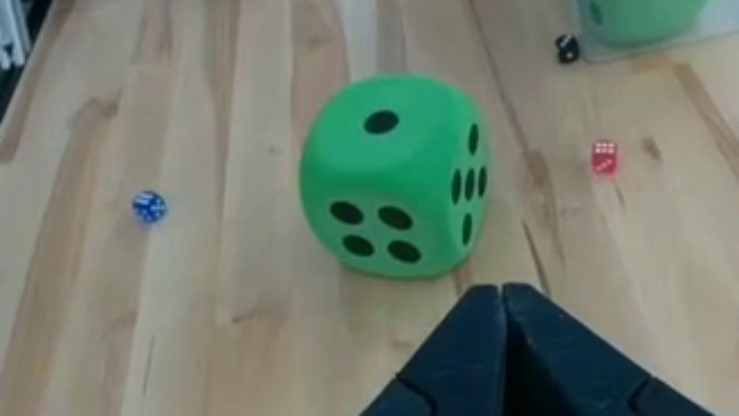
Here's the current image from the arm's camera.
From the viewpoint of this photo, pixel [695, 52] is 454mm away.
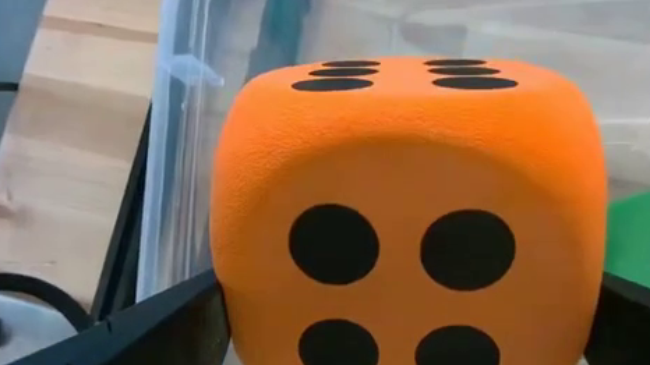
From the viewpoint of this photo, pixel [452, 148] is 76mm away.
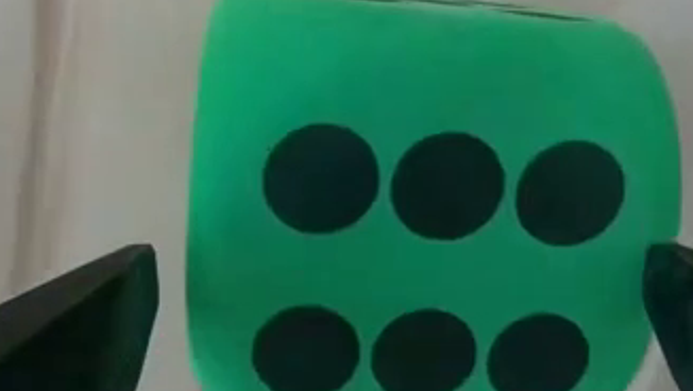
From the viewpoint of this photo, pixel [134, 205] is 182mm away.
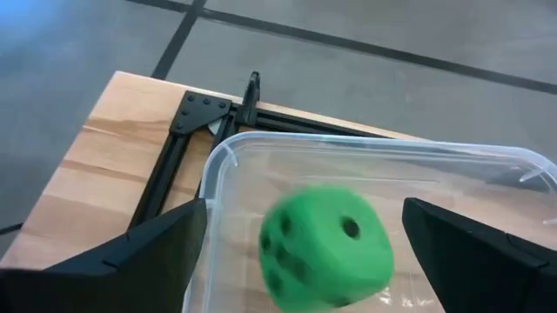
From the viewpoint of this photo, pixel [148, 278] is 68mm away.
